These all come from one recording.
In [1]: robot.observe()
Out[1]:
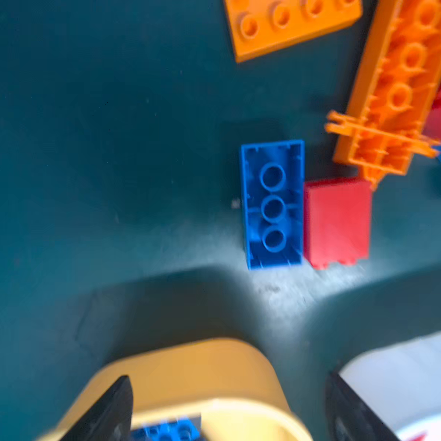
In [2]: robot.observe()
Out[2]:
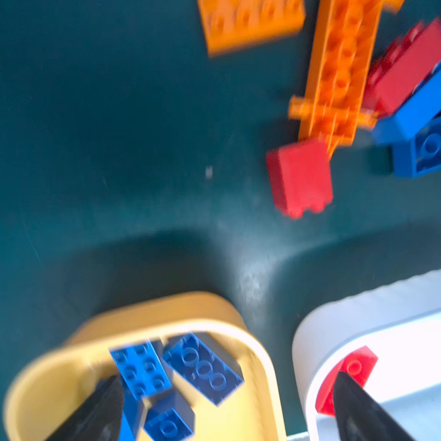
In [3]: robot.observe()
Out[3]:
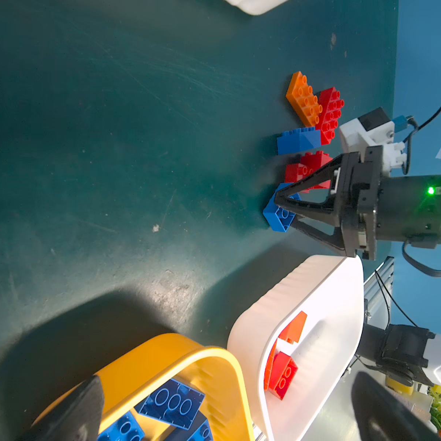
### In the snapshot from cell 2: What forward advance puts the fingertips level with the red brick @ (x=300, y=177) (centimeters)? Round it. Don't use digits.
ten centimetres

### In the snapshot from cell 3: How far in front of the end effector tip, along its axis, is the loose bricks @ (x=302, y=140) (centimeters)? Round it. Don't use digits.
twenty-four centimetres

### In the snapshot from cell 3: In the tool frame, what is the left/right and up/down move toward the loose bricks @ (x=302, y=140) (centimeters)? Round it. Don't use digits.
nine centimetres to the right; six centimetres up

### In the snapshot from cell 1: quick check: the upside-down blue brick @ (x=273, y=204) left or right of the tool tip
right

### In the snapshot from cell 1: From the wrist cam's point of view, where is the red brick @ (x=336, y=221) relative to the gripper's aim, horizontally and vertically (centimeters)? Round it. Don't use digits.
six centimetres to the right; four centimetres up

